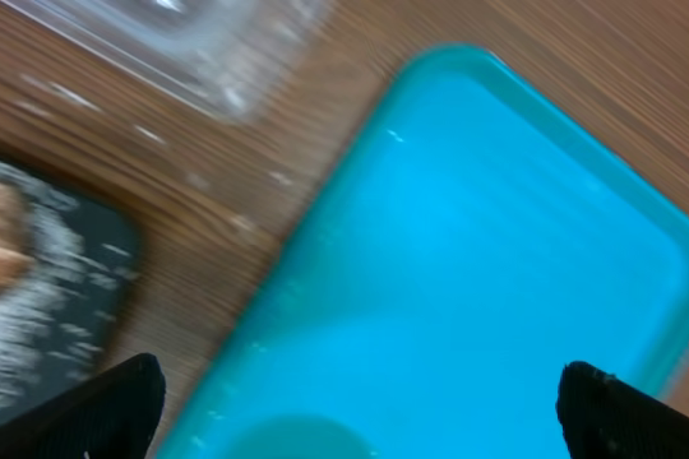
Looking at the image, does the rice-strewn black tray at 19,370 sit to the right of the end effector?
a: No b: Yes
-> a
Sideways distance, fingertips to the teal serving tray at 490,260?
a: left: 9.3 centimeters b: right: 9.3 centimeters
-> b
Estimate the camera's range to the rice-strewn black tray at 19,370.
a: 23.9 centimeters b: 37.8 centimeters
-> a
Please tell me the depth of the teal serving tray at 490,260 as seen from the camera.
a: 14.9 centimeters b: 29.9 centimeters c: 3.7 centimeters d: 7.5 centimeters
-> b
